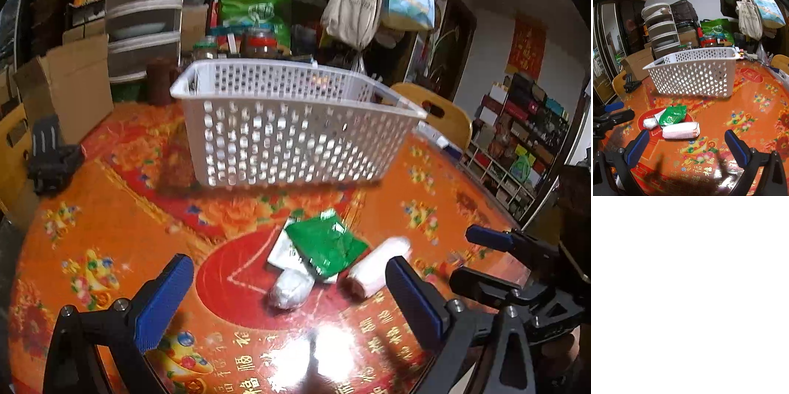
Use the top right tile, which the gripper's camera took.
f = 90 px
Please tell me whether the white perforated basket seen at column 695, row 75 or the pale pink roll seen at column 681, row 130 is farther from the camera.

The white perforated basket

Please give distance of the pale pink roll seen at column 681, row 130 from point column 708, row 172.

9.9 centimeters

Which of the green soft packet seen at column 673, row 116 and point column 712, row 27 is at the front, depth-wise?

The green soft packet seen at column 673, row 116

